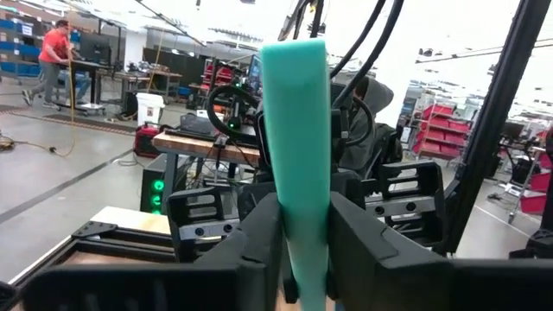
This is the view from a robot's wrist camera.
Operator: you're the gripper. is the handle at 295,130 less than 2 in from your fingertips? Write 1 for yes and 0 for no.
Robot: 1
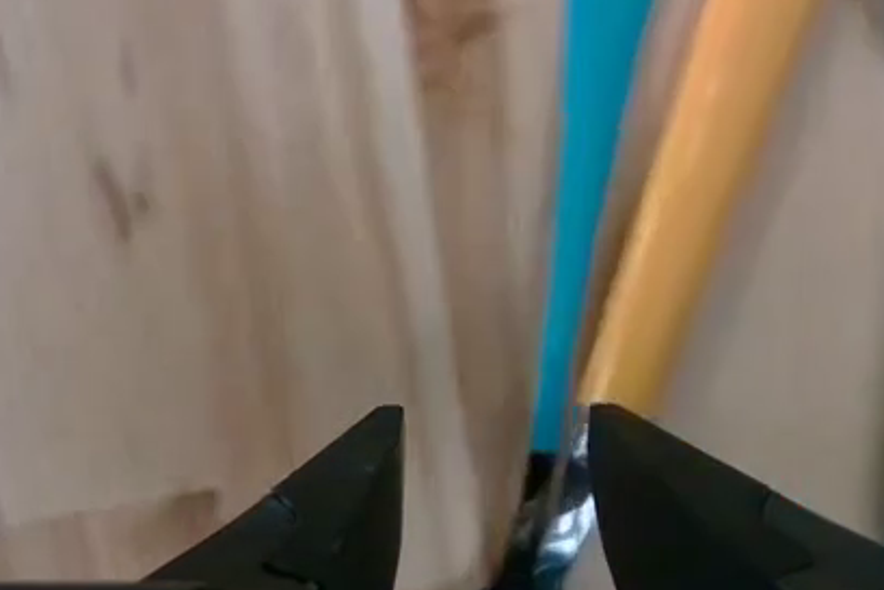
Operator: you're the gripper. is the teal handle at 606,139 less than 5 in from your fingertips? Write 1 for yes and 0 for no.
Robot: 1
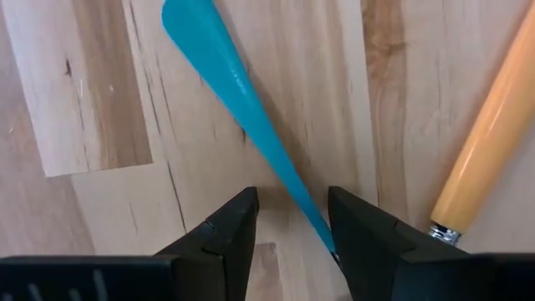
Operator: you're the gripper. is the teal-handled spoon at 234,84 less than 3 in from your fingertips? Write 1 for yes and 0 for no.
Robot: 1
